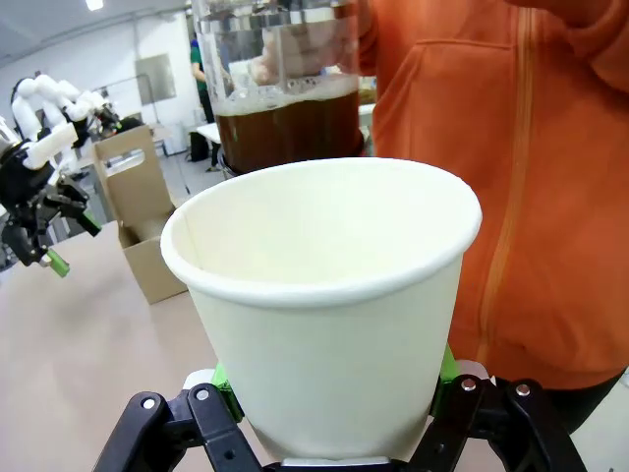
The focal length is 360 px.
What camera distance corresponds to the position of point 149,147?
447 millimetres

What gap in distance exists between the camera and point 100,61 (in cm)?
452.7

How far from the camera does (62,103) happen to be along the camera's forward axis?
1.77m

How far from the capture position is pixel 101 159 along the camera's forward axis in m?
0.42

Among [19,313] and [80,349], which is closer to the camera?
[80,349]

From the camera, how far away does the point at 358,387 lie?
2.91 inches

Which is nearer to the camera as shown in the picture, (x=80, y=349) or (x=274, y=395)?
(x=274, y=395)

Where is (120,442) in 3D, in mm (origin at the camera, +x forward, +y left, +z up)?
(73, 50, -51)

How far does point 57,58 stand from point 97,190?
14.869ft

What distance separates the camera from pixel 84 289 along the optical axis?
0.52 metres

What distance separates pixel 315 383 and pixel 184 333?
0.37m

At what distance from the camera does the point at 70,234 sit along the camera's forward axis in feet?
6.13

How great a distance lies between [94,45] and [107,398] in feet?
20.43

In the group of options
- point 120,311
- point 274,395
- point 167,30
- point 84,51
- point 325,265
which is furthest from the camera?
point 167,30

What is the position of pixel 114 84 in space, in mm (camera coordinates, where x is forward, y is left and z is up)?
(4800, 3266, 2617)

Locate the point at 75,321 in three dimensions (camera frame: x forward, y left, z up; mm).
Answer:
(439, 355, -114)

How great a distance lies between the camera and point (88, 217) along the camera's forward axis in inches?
17.41

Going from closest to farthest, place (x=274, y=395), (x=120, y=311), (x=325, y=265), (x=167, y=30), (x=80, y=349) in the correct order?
(x=274, y=395), (x=325, y=265), (x=80, y=349), (x=120, y=311), (x=167, y=30)

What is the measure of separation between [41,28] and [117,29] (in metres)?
1.39

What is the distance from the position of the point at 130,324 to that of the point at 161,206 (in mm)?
182

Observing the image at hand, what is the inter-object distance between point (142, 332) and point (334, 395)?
0.40 meters

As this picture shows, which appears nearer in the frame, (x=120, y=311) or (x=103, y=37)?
(x=120, y=311)

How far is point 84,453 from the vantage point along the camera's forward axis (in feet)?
0.81
